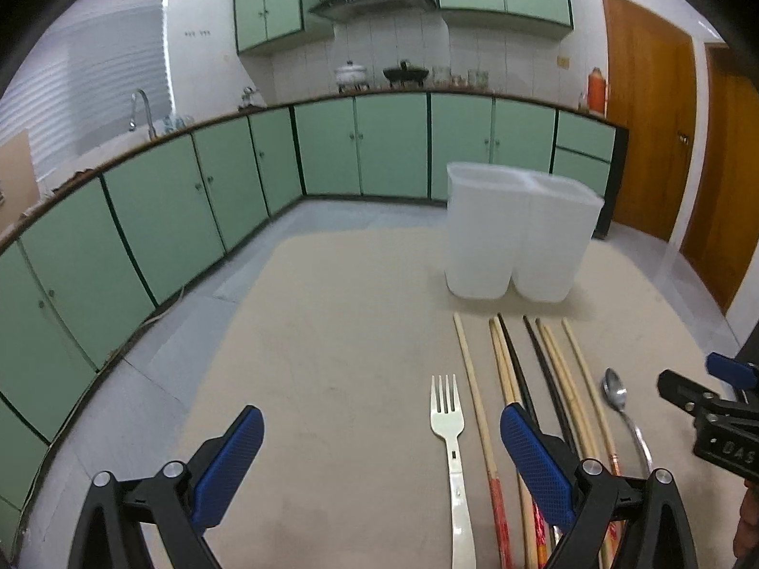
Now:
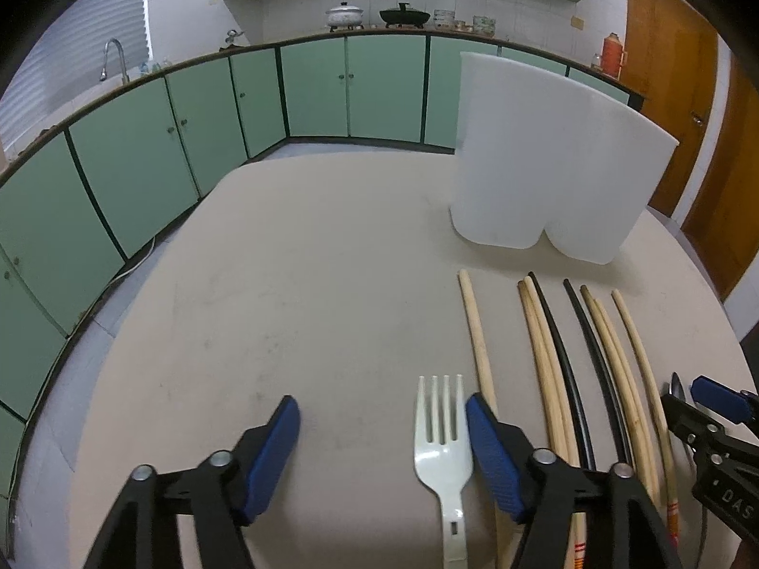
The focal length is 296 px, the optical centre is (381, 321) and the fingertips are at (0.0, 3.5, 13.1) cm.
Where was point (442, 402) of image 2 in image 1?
[445, 390]
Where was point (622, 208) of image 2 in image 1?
[563, 261]
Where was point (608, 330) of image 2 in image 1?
[553, 347]
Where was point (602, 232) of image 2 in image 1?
[552, 279]
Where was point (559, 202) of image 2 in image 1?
[517, 263]
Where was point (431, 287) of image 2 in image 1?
[435, 325]
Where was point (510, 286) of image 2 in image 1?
[484, 323]
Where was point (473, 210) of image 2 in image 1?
[459, 275]
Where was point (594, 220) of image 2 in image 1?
[544, 272]
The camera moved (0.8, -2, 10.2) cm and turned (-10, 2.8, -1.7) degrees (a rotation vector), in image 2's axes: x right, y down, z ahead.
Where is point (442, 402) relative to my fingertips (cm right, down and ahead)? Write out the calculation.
Same point in image 1: (445, 390)
Lens distortion: small
Corrected for the turn = (445, 390) rotated by (10, -2.8, 1.7) degrees = (427, 338)
Shift in y = 338 - 402 = -64 px
Pixels from centre = 338 - 321 = 17 px
Depth = (focal length * move down - pixels from centre * move ahead) / shift = (296 * (-2) - 17 * 10.2) / (-64) = (-592 - 173.4) / (-64) = -765.4 / (-64) = 12.0 cm
Right of the camera: about 2.6 cm
Down from the camera: about 3.4 cm
Offset = (right, down, depth) - fingertips = (2.6, 3.4, 12.0) - (0.0, 3.5, 13.1) = (2.6, -0.1, -1.1) cm
Between the fingers? maybe
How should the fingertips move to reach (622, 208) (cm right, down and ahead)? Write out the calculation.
Same point in image 1: (563, 261)
Lens distortion: too large to triangulate
Depth by eye: about 13.7 cm
Right of the camera: about 16.1 cm
Down from the camera: about -7.6 cm
Offset = (right, down, depth) - fingertips = (16.1, -7.6, 13.7) - (0.0, 3.5, 13.1) = (16.1, -11.1, 0.6) cm
Between the fingers? no
